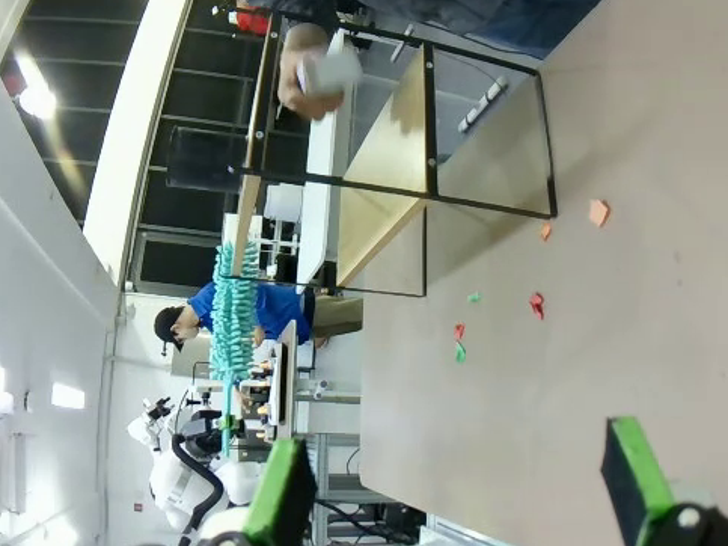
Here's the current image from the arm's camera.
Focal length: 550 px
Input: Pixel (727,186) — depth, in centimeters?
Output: 36.4 centimeters
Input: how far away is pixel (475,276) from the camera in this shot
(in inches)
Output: 31.1 inches
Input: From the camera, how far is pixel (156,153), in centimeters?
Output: 529.6 centimeters
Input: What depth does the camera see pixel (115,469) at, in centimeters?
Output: 457.8 centimeters
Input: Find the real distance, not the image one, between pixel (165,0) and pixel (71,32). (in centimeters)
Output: 110.9 centimeters
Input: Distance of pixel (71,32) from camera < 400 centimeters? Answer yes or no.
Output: no
